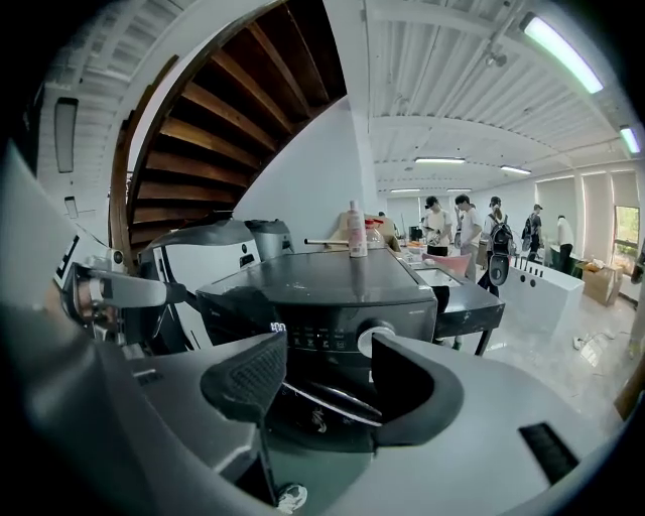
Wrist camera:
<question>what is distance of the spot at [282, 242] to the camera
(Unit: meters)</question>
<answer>1.433 meters</answer>
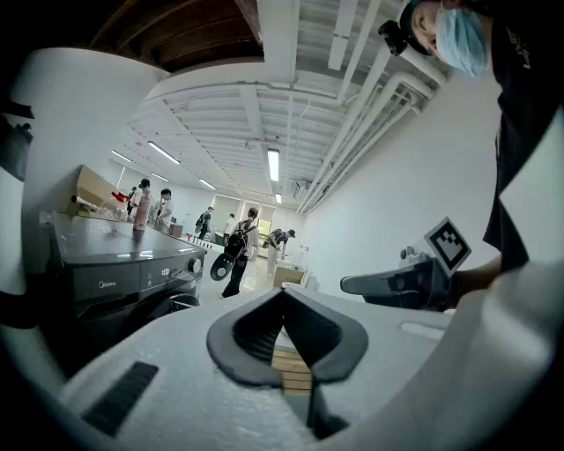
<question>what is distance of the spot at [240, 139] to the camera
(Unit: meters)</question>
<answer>2.247 meters</answer>
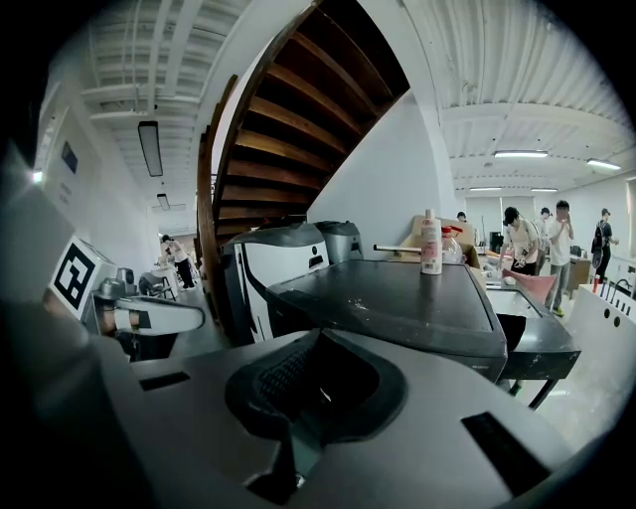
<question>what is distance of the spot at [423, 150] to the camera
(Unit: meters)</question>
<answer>1.153 meters</answer>
